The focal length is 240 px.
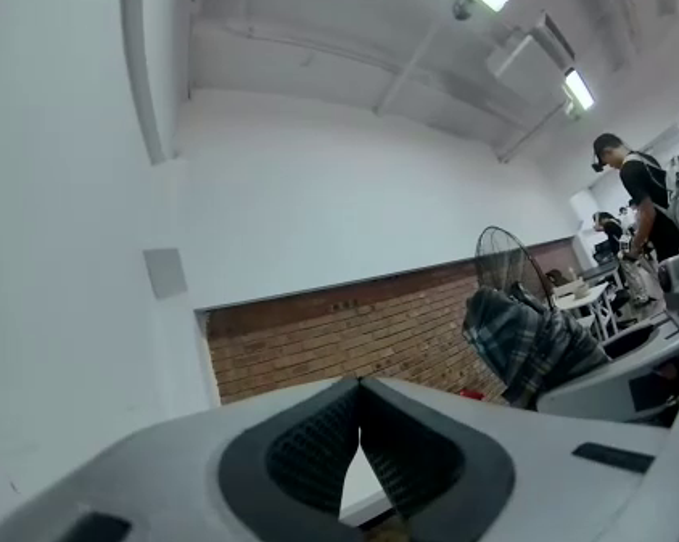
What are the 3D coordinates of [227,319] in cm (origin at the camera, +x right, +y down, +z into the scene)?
(-59.9, 26.0, 124.2)

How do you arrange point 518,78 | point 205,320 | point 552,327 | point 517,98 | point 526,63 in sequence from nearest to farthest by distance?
point 552,327 → point 205,320 → point 526,63 → point 518,78 → point 517,98

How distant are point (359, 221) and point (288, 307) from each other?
721mm

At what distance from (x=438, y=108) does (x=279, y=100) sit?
1.82 meters

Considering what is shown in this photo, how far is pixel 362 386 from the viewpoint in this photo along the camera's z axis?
100 mm

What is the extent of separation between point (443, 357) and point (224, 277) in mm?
1494

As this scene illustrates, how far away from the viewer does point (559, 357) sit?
0.11m

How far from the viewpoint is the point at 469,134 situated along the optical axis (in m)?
2.83

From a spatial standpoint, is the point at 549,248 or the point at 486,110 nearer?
the point at 486,110

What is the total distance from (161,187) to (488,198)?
2913 millimetres

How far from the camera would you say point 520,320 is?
14.0cm

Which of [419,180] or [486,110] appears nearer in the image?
[419,180]

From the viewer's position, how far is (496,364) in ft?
0.49

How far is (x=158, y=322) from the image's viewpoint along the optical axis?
938mm

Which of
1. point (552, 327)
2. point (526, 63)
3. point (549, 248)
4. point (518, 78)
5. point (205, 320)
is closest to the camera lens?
point (552, 327)

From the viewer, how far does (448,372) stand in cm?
155.8

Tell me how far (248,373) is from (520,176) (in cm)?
441.9

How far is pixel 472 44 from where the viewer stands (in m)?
1.61

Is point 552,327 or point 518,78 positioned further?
point 518,78

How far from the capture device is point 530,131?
9.416 feet

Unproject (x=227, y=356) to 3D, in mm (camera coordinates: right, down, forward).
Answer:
(-578, 441, 1173)

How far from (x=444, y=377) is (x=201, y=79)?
290.8cm

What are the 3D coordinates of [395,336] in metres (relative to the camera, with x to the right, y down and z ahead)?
(0.359, 0.435, 1.535)
